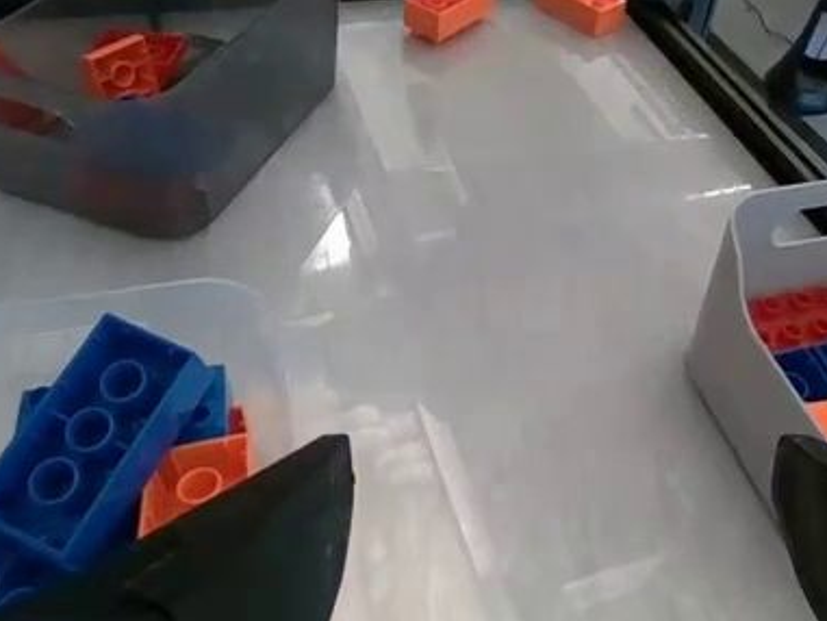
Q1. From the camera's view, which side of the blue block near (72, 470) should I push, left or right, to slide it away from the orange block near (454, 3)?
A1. right

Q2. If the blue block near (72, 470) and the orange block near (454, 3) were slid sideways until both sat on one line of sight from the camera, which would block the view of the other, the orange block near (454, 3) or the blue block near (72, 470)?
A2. the blue block

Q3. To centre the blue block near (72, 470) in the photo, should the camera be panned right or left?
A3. left

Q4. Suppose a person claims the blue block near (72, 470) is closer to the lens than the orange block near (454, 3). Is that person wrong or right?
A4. right

